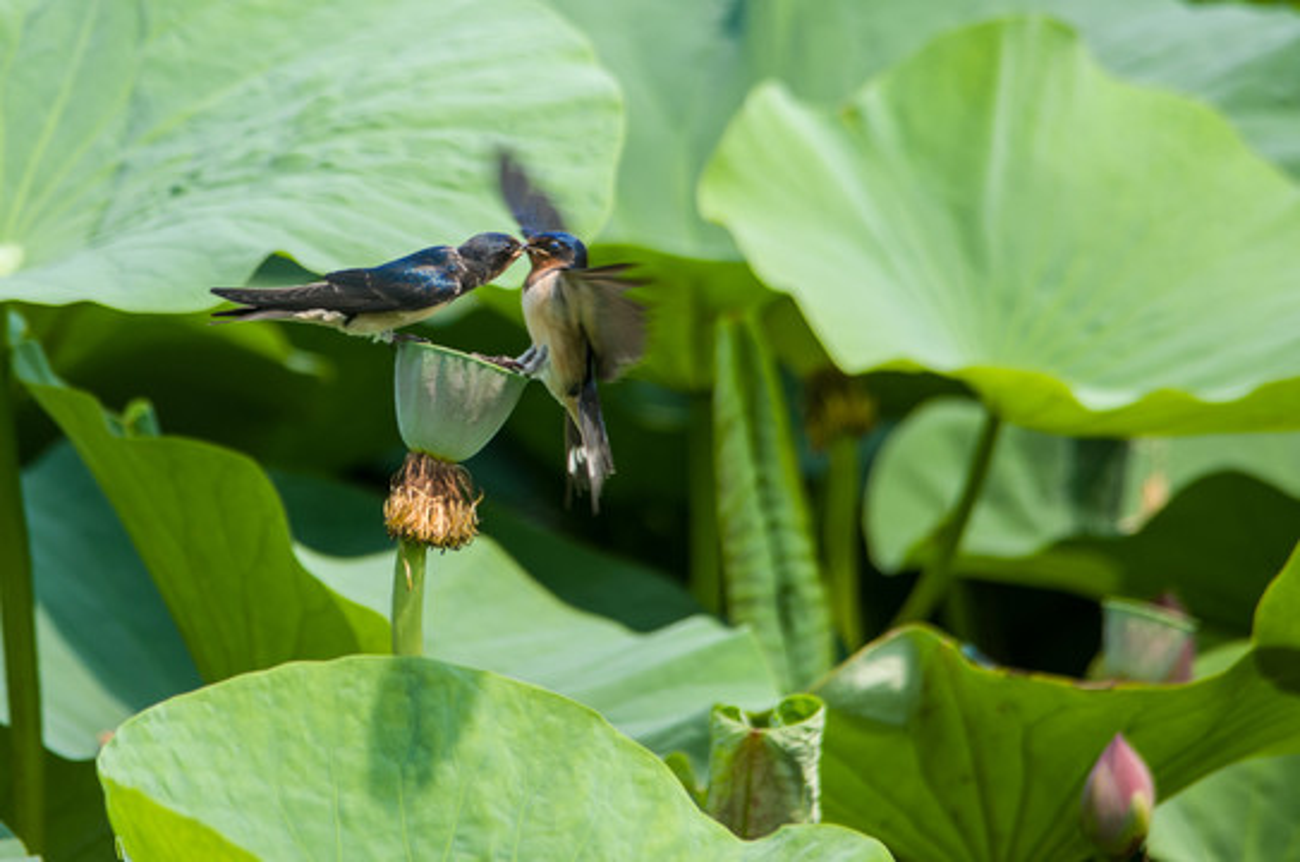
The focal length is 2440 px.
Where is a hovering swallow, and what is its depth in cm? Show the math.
Location: (573, 326)
Edge pixels: (506, 154), (597, 508)
Apparent span = √((597 − 506)² + (508 − 154)²) = 366 px
Actual span ≈ 16.4 cm
Depth = focal length × actual span / apparent span = 2440 × 16.4 / 366 = 109.3 cm
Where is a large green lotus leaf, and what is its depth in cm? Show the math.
Location: (573, 642)
Edge pixels: (300, 551), (769, 705)
Apparent span = √((769 − 300)² + (705 − 551)²) = 494 px
Actual span ≈ 30.6 cm
Depth = focal length × actual span / apparent span = 2440 × 30.6 / 494 = 151.1 cm
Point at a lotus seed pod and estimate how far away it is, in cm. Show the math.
Location: (1145, 642)
Edge pixels: (1102, 628), (1193, 657)
Apparent span = √((1193 − 1102)² + (657 − 628)²) = 96 px
Actual span ≈ 5.8 cm
Depth = focal length × actual span / apparent span = 2440 × 5.8 / 96 = 147.4 cm
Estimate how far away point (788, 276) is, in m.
1.613
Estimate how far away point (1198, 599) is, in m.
1.921
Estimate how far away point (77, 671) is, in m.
1.595
